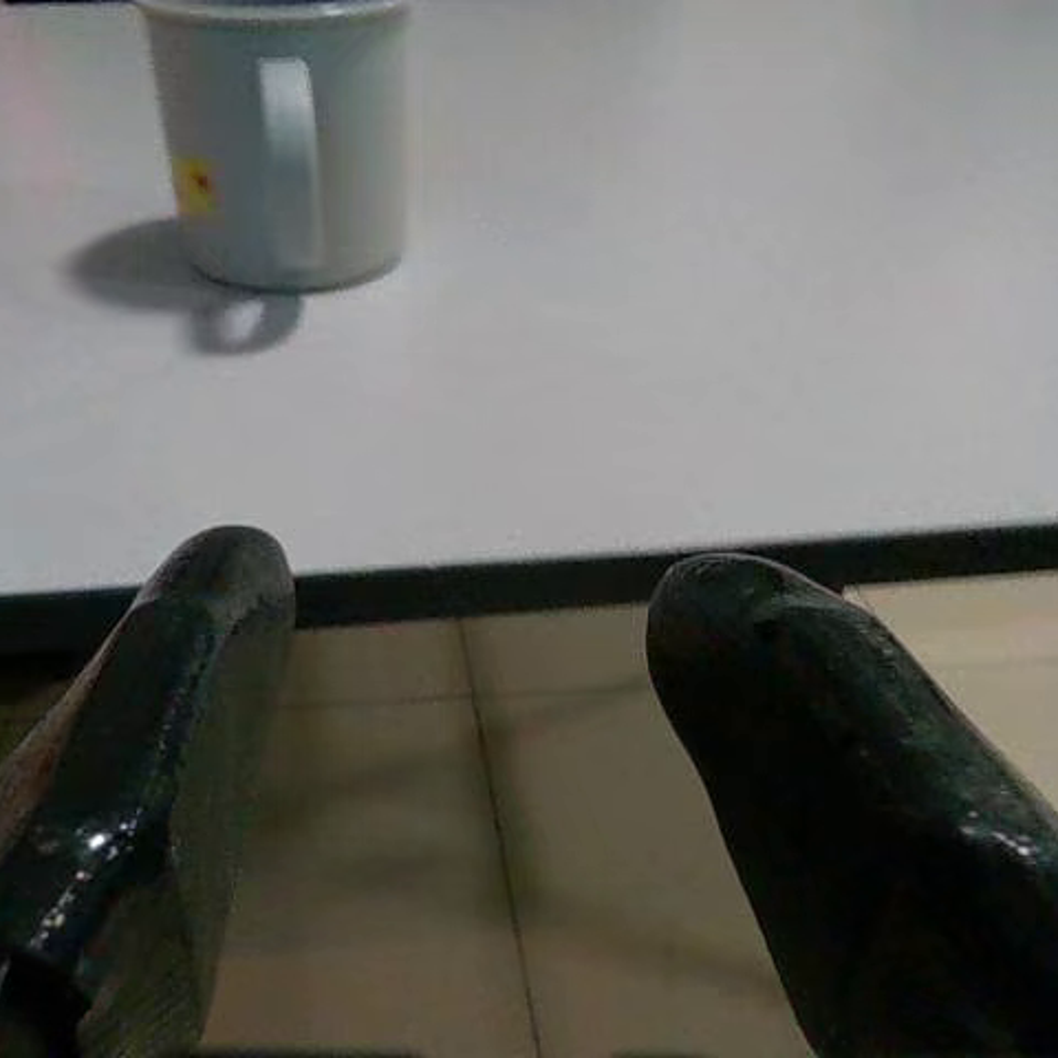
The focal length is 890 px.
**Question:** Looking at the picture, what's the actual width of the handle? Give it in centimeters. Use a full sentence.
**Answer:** For the handle, the width is 1.6 cm.

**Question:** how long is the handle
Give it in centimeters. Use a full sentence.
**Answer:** From one end to the other, the handle is roughly 6.0 cm.

